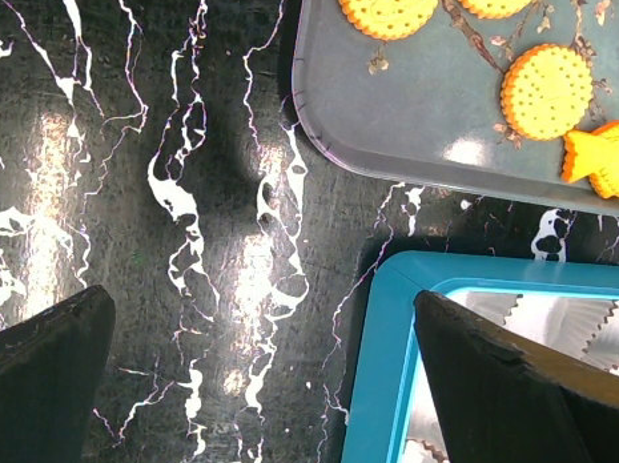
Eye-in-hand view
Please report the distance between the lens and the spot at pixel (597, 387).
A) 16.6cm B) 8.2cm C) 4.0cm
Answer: B
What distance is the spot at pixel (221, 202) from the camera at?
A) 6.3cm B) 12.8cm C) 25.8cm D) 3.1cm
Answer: C
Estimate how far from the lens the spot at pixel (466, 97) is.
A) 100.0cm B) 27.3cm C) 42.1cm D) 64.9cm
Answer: B
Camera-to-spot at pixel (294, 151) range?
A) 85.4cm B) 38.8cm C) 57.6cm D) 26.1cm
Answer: D
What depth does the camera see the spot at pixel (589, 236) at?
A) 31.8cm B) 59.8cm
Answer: A
